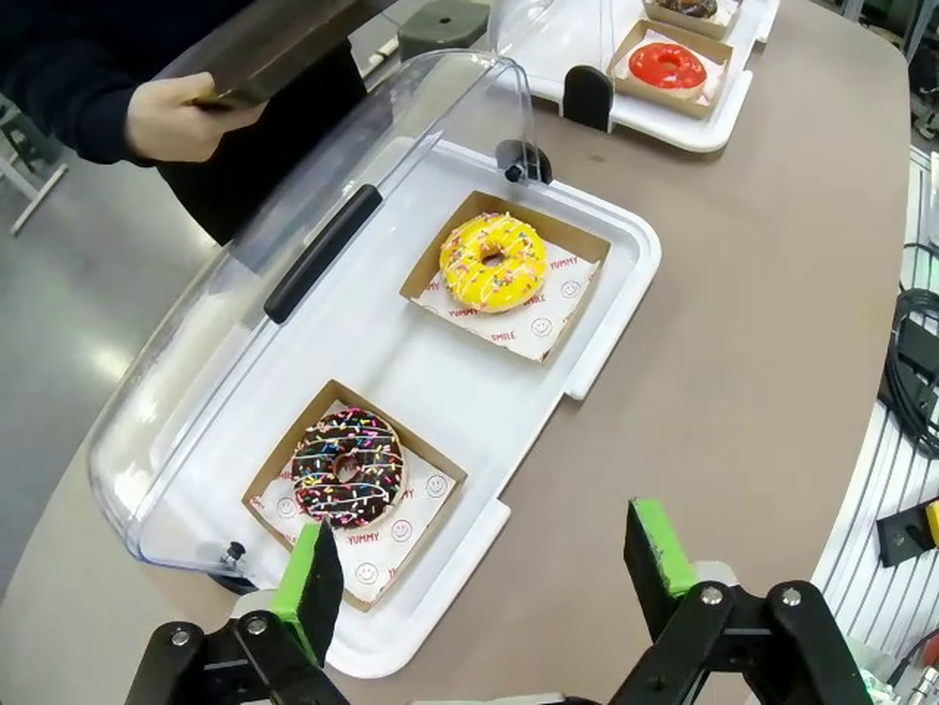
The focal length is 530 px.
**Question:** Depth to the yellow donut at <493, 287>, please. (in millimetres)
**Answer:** approx. 439 millimetres

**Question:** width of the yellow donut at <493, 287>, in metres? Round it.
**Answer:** approx. 0.09 metres

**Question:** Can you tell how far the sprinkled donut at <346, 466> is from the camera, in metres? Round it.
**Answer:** approx. 0.39 metres

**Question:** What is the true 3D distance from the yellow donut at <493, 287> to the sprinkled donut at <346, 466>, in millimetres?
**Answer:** approx. 187 millimetres

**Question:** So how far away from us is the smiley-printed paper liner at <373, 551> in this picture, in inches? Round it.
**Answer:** approx. 15 inches

